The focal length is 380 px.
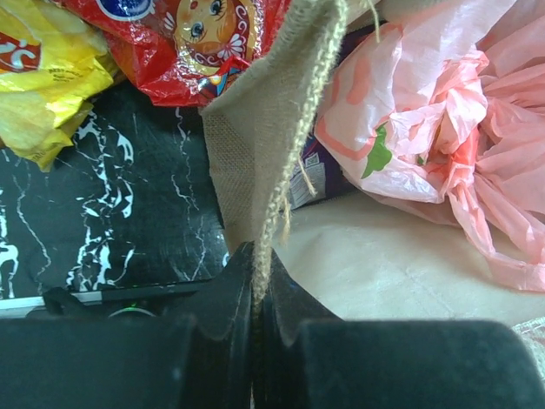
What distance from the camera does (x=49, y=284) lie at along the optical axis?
1.162 feet

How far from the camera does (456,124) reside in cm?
23.2

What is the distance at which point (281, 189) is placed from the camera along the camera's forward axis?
102mm

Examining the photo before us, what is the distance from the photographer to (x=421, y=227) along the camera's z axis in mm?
280

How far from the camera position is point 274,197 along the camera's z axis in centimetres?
10.4

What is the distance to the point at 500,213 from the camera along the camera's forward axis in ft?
0.778

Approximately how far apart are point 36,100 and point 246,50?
0.147 metres

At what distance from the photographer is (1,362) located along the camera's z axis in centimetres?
3.1

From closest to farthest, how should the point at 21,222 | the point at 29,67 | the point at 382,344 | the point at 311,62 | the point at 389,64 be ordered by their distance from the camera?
the point at 382,344, the point at 311,62, the point at 389,64, the point at 29,67, the point at 21,222

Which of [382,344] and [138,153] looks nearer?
[382,344]

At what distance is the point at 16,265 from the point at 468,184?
388 mm

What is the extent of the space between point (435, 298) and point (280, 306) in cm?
16.8

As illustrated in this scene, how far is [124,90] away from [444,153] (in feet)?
0.908

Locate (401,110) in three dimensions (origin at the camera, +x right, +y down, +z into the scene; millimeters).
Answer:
(74, -54, 219)

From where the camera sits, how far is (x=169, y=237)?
369mm

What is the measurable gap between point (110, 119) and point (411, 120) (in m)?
0.264

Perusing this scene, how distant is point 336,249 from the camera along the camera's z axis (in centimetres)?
26.7

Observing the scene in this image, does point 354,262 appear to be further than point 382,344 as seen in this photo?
Yes

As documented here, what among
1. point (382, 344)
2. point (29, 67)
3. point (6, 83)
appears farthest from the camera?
point (29, 67)

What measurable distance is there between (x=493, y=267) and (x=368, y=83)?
0.133m

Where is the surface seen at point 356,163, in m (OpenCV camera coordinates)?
(0.050, -0.024, 0.225)

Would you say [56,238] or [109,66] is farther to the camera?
[56,238]

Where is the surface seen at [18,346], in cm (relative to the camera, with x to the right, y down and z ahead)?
(-2.2, 1.2, 3.1)
